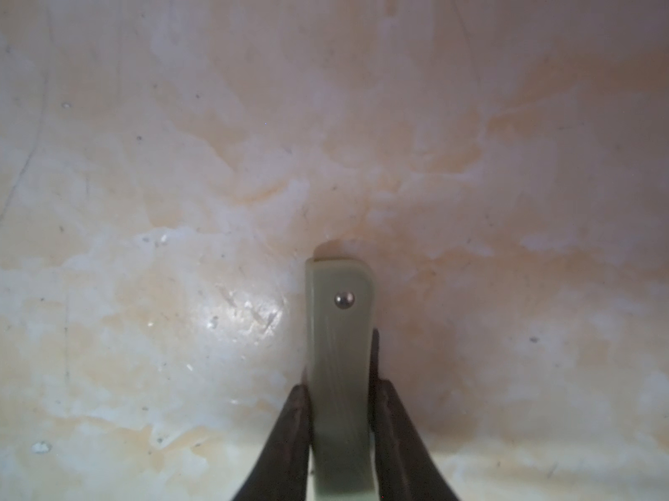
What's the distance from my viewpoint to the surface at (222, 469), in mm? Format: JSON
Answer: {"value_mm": 107}
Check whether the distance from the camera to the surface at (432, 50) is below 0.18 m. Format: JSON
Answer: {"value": true}
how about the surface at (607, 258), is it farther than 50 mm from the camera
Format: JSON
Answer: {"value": true}
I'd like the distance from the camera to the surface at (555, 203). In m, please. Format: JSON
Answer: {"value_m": 0.083}
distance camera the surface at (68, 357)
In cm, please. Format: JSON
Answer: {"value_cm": 10.1}
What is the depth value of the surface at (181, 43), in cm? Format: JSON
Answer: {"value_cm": 7.9}
